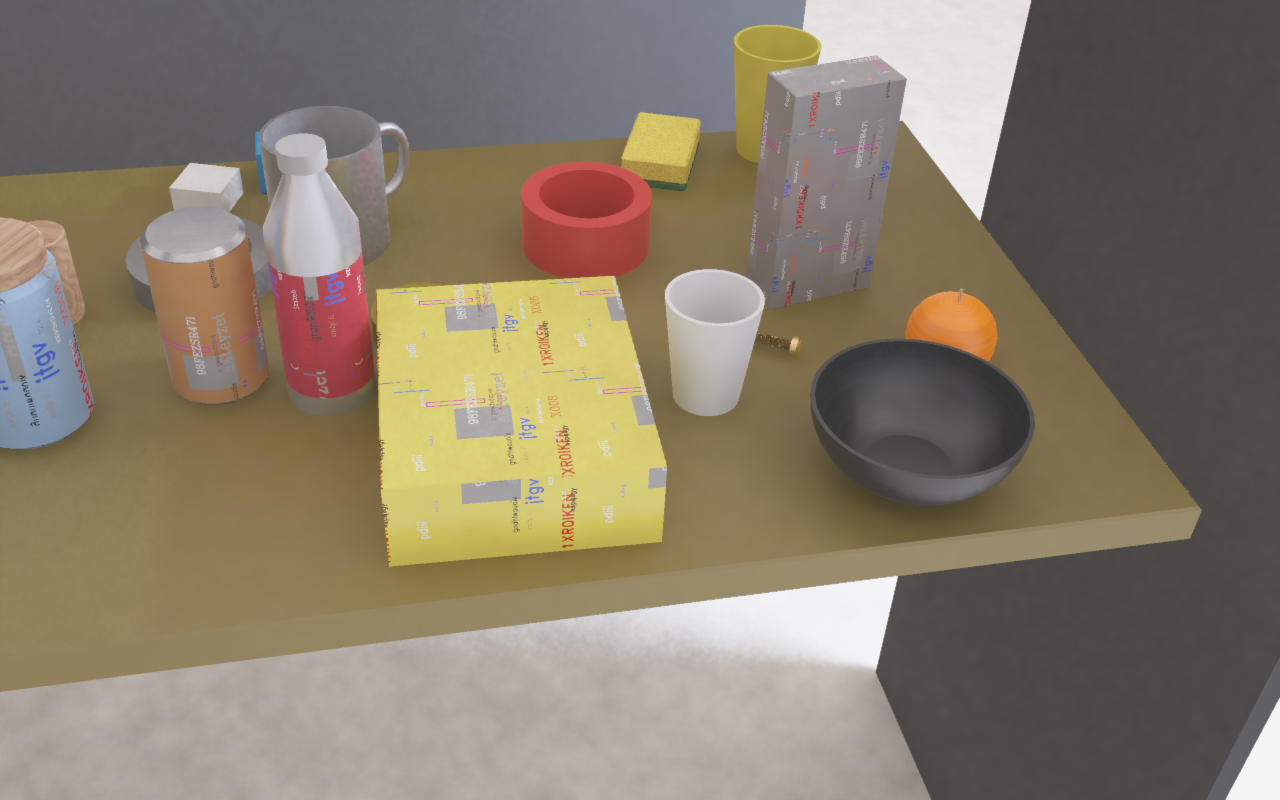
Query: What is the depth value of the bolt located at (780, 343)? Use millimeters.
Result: 983
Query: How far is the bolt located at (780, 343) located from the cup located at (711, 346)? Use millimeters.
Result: 116
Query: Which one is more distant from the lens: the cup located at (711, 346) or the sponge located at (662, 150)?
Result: sponge
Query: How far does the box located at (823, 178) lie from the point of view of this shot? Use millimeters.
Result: 975
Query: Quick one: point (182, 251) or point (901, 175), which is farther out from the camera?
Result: point (901, 175)
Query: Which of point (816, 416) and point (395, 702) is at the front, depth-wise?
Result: point (816, 416)
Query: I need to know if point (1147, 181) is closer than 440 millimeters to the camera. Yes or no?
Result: No
